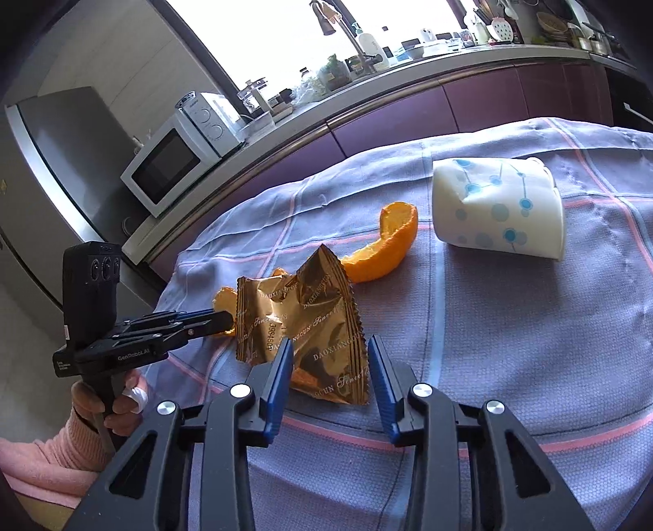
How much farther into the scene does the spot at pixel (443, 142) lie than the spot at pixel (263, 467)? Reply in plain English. 0.109 metres behind.
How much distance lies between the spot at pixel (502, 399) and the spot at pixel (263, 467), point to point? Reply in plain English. Around 0.131 metres.
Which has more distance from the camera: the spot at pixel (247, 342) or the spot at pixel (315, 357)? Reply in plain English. The spot at pixel (247, 342) is the more distant one.
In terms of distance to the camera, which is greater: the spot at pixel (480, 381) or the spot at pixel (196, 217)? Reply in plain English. The spot at pixel (196, 217) is the more distant one.
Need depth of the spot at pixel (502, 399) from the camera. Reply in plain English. 0.081 metres from the camera.
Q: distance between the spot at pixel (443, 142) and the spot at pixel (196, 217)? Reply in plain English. About 0.644 metres.
